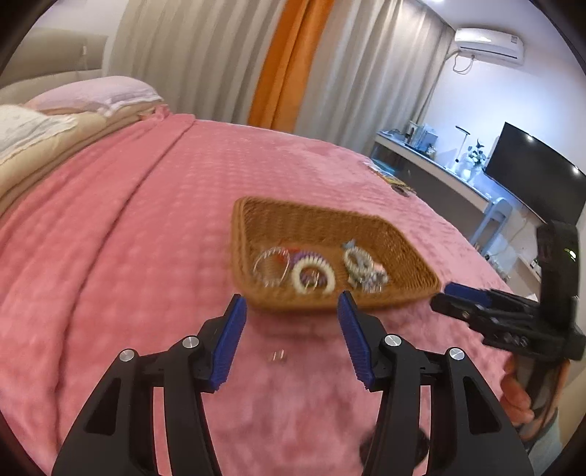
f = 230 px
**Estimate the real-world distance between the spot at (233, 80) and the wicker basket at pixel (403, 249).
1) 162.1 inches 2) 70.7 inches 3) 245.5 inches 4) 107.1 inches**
2) 70.7 inches

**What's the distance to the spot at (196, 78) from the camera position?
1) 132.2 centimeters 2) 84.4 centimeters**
1) 132.2 centimeters

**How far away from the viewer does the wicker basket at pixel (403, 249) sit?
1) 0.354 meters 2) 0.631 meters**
1) 0.354 meters

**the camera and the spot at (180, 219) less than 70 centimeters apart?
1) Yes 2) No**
1) Yes

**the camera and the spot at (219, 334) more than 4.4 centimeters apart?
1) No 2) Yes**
2) Yes

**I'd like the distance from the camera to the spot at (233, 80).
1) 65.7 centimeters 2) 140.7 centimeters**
2) 140.7 centimeters

